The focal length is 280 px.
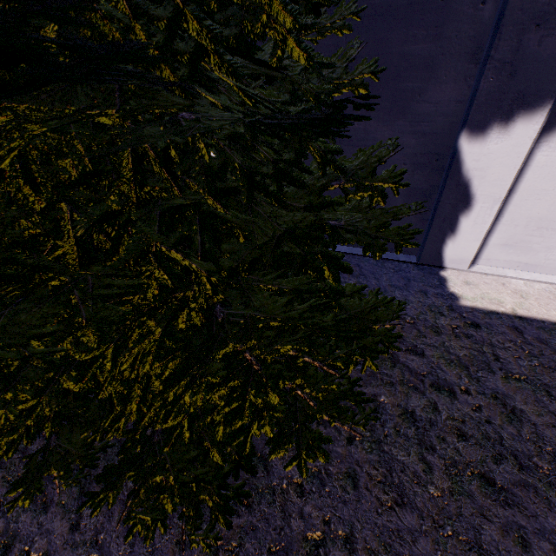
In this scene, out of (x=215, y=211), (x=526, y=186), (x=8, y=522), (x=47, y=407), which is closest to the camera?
(x=215, y=211)

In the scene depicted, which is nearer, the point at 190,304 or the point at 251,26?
the point at 251,26

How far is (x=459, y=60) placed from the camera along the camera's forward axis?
381cm

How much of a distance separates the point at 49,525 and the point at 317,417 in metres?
3.69

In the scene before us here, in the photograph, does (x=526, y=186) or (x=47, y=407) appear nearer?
(x=47, y=407)

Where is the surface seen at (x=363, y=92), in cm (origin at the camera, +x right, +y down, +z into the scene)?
(87, -188, 282)

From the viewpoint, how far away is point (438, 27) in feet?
12.0

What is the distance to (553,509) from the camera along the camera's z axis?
122 inches

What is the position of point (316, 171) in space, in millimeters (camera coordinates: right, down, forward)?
(507, -1394, 3643)

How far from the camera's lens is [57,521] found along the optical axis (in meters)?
3.44

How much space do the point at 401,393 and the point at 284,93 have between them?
4167 millimetres

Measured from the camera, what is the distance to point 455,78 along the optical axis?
3.95 metres

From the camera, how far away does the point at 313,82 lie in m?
3.13

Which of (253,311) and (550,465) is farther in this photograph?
(550,465)

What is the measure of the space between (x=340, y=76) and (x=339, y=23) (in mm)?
442

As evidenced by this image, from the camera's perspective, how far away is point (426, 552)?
9.69 feet

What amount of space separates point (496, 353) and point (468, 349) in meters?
0.40

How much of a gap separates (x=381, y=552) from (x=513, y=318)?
13.8ft

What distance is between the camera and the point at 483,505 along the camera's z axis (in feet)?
10.4

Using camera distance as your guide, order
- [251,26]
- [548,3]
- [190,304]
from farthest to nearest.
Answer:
[548,3], [190,304], [251,26]

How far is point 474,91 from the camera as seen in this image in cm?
384

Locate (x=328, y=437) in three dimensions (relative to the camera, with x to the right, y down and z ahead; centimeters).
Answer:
(46, 145, 252)

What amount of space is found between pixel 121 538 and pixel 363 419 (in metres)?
3.24
